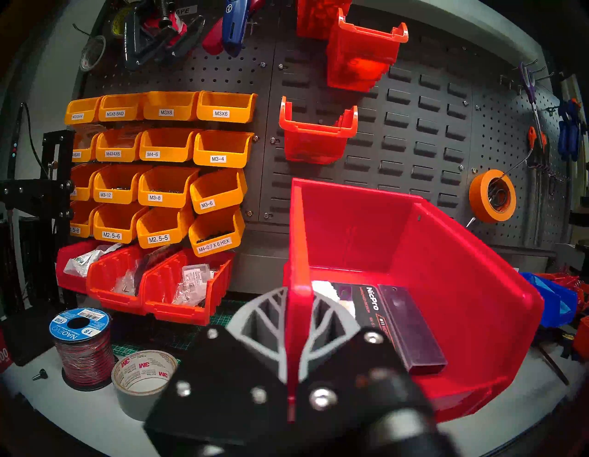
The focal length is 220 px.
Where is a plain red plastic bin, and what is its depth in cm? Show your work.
Location: (311, 143)
Edge pixels: (281, 127), (350, 137)
Span in the image = √((350 − 281)² + (137 − 127)²) = 70 px
Physical span ≈ 9.3 cm
Depth = focal length × physical span ÷ span in the image = 220 × 9.3 ÷ 70 = 29.2 cm
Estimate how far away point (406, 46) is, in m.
0.414
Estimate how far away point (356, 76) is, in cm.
35.7
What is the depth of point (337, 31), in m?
0.296
